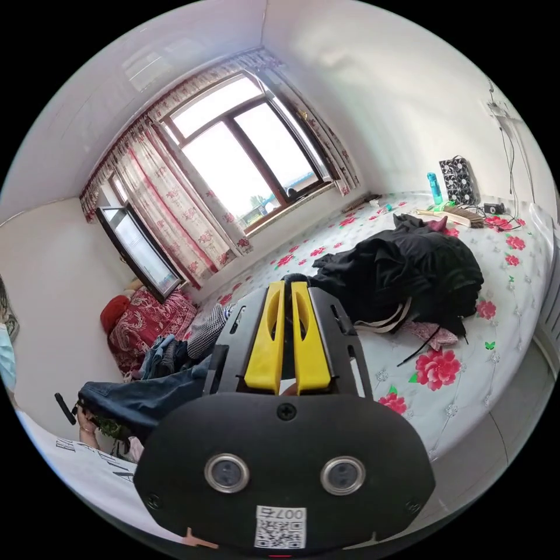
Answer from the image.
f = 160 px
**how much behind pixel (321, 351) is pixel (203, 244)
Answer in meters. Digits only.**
1.610

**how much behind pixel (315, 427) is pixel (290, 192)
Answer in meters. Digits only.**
1.849

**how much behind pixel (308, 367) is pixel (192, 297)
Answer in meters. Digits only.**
1.877

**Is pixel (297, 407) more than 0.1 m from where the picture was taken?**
No

